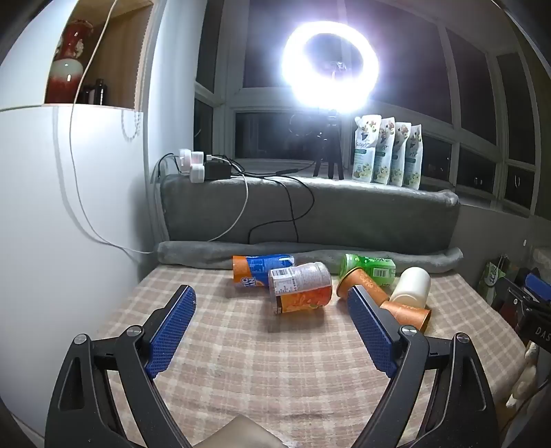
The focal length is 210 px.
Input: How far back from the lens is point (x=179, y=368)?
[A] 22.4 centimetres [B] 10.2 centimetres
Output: A
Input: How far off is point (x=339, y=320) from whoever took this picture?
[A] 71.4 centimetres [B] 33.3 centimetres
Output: B
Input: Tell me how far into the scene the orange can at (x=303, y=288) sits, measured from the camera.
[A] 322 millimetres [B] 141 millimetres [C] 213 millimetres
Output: A
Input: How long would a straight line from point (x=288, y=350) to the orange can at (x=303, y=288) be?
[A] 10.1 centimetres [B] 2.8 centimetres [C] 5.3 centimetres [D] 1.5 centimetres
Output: A
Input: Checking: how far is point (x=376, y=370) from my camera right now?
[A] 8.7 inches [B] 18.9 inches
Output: A
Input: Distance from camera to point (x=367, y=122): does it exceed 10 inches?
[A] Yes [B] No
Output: A
